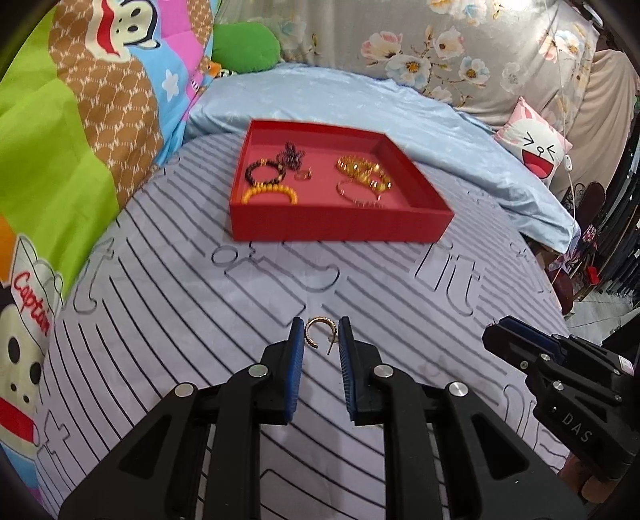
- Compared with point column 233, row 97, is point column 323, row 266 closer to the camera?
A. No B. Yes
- B.
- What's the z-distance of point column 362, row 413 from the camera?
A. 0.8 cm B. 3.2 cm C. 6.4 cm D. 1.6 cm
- C.
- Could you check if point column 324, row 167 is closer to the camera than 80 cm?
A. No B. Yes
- B.
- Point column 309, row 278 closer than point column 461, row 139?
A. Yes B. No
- A.
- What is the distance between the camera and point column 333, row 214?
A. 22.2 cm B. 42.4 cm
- A.
